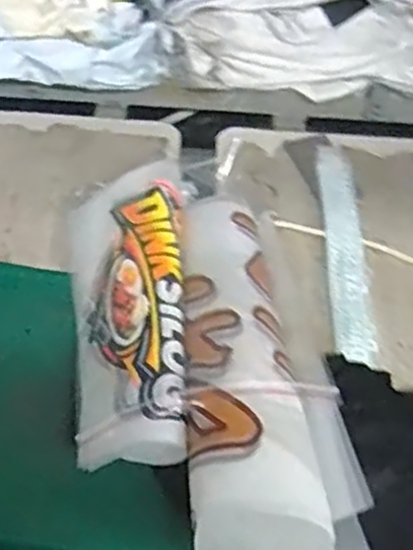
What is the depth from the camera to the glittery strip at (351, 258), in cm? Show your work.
Opposite edges: (331, 145), (359, 364)
Real size across the line of sight ≈ 24.6 cm
Size in the image = √((359 − 331)² + (364 − 145)²) = 221 px
Focal length ≈ 710 px
Distance = focal length × real size ÷ size in the image = 710 × 24.6 ÷ 221 = 79.0 cm
